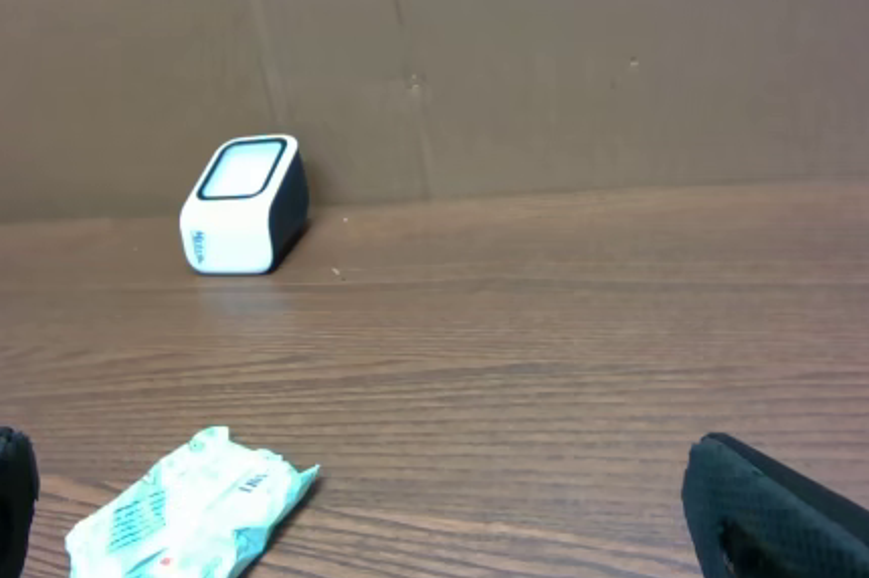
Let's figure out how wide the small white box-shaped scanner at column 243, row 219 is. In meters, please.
It measures about 0.11m.
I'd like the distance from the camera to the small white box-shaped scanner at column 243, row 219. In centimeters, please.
It's 56cm away.
